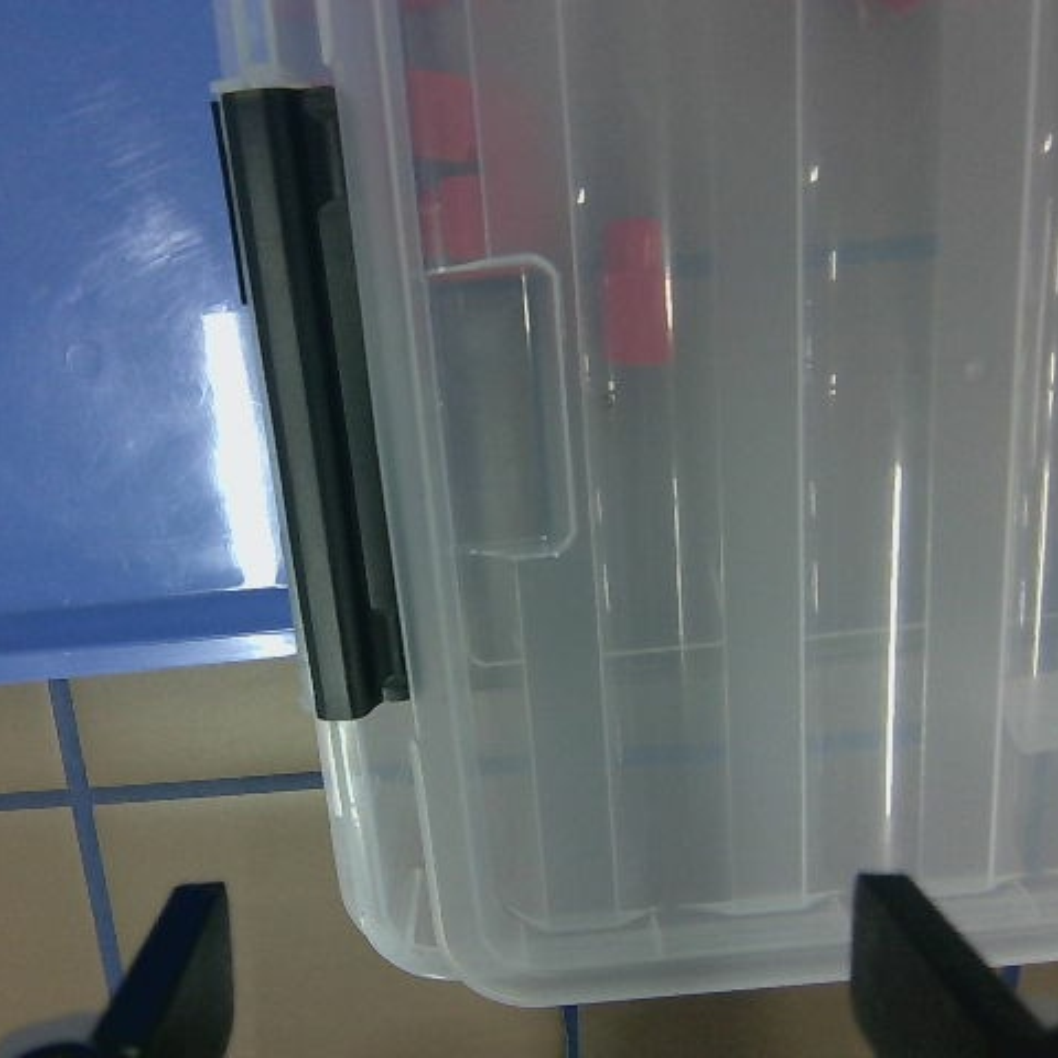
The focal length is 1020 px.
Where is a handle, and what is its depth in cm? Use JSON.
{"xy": [281, 137], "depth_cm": 25.8}
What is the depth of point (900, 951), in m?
0.128
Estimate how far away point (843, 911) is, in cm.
33.6
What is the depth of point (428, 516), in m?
0.293
